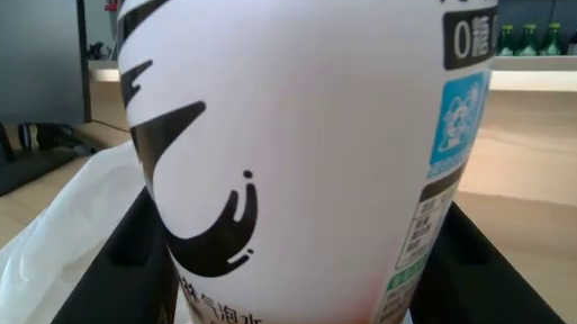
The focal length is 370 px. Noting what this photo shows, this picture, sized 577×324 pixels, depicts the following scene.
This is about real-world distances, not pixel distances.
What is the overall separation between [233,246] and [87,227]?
36.8cm

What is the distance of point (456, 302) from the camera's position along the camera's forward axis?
0.075 meters

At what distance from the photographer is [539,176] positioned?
1.578 ft

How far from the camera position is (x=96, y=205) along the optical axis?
1.259 ft

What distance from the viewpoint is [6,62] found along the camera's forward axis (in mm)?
552

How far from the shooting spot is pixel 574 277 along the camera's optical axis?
364mm

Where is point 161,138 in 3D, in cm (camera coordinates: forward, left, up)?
(6.4, 2.3, 0.4)

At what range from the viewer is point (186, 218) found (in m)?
0.070

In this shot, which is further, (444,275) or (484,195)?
(484,195)

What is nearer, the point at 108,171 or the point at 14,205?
the point at 108,171

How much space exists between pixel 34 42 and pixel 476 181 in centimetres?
67.6

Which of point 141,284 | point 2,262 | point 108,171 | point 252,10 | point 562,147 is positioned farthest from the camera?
point 562,147

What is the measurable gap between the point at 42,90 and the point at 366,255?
2.077 feet

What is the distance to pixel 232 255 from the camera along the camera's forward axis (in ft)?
0.226

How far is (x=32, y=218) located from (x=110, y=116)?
0.924ft

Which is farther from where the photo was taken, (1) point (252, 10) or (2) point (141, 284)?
(2) point (141, 284)

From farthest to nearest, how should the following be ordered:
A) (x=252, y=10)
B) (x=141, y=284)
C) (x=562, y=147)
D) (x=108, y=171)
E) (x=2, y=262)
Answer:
(x=562, y=147), (x=108, y=171), (x=2, y=262), (x=141, y=284), (x=252, y=10)

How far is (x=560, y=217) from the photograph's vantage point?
0.464m

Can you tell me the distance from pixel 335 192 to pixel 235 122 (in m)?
0.020

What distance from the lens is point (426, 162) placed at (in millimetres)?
62

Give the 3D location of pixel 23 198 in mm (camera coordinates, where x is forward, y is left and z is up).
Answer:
(528, 405, -56)

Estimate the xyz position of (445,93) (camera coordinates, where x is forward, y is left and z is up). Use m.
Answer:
(0.058, -0.024, 0.010)
